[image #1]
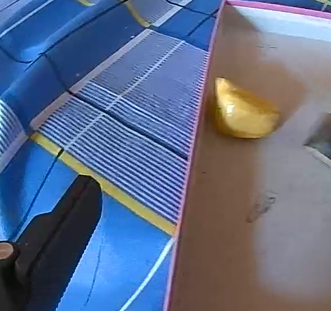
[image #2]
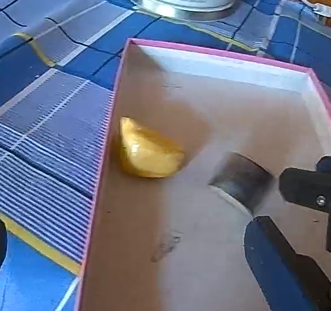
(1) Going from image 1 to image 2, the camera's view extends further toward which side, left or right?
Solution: Right
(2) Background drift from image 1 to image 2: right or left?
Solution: Left
